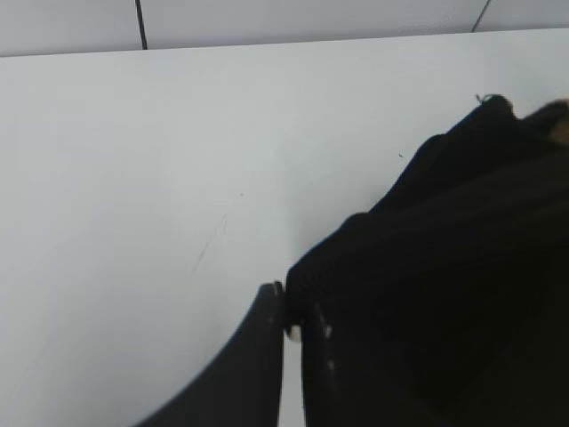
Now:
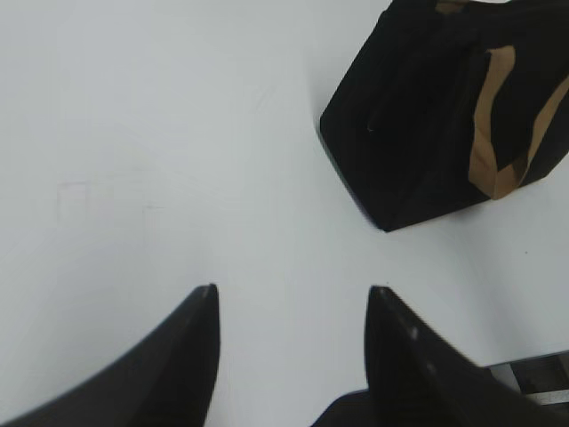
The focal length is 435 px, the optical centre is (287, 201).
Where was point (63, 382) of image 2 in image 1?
out of view
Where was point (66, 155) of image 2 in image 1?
out of view
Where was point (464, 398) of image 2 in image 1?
on the gripper
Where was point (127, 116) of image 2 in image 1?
out of view
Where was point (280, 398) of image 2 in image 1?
out of view
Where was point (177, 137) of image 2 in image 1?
out of view
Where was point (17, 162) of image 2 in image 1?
out of view
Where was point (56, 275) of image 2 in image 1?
out of view
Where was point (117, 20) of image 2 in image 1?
out of view
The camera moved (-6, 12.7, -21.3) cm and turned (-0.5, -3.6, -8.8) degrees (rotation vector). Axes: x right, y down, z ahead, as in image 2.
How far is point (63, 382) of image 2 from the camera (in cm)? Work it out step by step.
In image 1: out of view, so can't triangulate
Depth ≈ 31.3 cm
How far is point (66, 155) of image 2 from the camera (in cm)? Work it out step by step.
In image 1: out of view, so can't triangulate
Depth ≈ 42.5 cm
